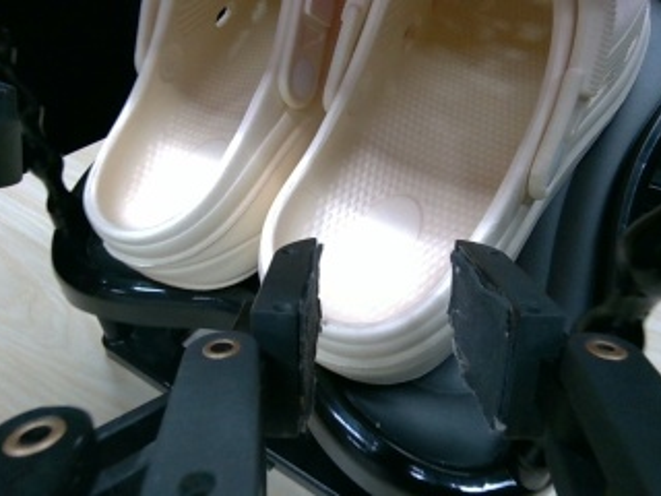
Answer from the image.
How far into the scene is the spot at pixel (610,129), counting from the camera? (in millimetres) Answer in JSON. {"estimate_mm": 209}
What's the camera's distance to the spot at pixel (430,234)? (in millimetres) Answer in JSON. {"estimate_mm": 169}
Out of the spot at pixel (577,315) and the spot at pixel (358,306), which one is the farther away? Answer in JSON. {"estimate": "spot at pixel (577,315)"}
